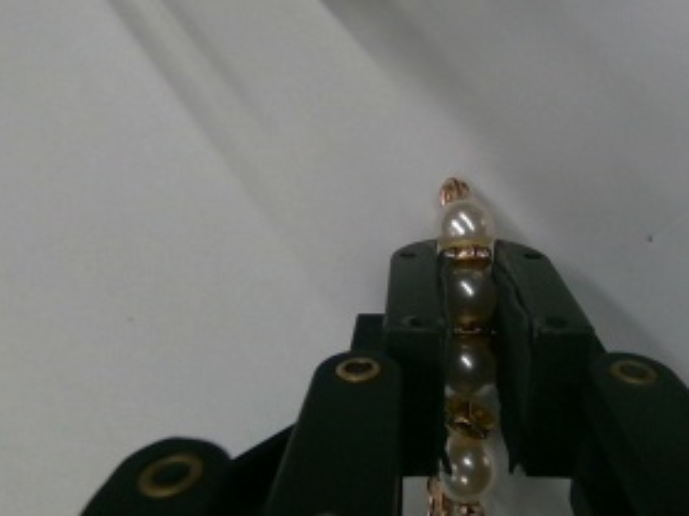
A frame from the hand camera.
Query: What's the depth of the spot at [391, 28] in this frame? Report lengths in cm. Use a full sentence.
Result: From the lens, the spot at [391, 28] is about 12.3 cm away.
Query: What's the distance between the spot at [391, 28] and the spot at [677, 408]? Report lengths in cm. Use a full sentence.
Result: The straight-line distance between the spot at [391, 28] and the spot at [677, 408] is 10.0 cm.
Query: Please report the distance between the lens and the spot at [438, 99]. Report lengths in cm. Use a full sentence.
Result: The distance from the camera to the spot at [438, 99] comes out to 11.8 cm.
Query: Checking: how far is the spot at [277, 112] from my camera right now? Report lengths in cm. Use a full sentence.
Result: The scene depth at the spot at [277, 112] is 12.5 cm.
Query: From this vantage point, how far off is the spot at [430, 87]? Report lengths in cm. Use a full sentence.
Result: The scene depth at the spot at [430, 87] is 11.9 cm.
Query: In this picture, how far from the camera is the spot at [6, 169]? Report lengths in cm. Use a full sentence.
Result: Measured from the camera, the spot at [6, 169] is 13.5 cm away.
